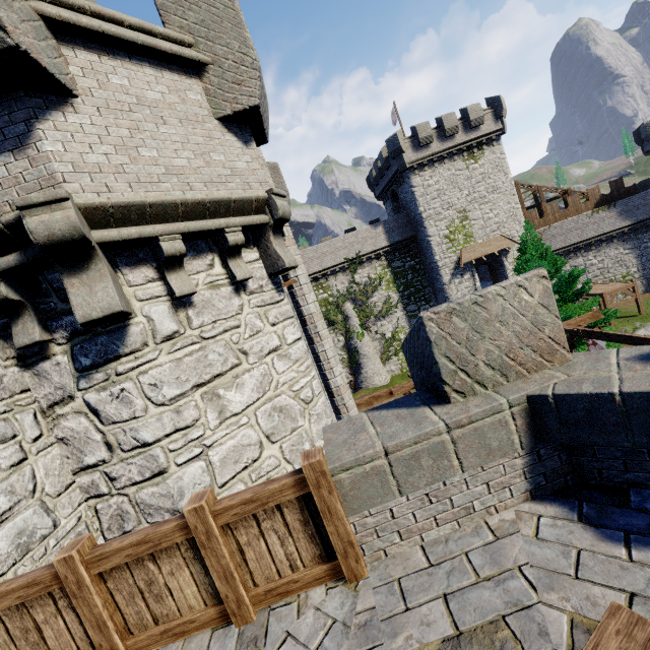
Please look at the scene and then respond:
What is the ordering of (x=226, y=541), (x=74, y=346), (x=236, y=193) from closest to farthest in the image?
(x=226, y=541) → (x=74, y=346) → (x=236, y=193)

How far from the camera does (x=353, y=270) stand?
3444 centimetres

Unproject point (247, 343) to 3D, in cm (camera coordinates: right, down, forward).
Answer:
(-132, 32, 552)

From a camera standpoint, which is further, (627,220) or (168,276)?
(627,220)

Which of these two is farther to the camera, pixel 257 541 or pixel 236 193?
pixel 236 193

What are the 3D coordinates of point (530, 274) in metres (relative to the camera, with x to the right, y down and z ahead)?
(2.03, -0.50, 3.21)

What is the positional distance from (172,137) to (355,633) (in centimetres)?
607

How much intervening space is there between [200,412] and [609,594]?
4567 mm

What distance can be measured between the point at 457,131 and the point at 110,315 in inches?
1384

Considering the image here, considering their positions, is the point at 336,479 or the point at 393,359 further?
the point at 393,359

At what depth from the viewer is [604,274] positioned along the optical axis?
112 feet

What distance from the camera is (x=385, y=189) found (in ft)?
122

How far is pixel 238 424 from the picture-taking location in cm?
513

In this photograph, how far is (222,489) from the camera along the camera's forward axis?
478cm

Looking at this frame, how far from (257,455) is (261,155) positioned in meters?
6.64

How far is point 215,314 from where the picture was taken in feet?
17.1

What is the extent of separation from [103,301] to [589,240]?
42996 millimetres

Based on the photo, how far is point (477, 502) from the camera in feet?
10.2

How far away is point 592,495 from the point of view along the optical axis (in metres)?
2.97

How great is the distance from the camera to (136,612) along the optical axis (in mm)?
2996

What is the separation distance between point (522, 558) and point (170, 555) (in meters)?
3.04

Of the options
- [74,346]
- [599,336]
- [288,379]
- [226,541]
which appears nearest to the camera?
[226,541]

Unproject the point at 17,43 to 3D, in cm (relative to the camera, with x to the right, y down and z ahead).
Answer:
(-292, -268, 309)
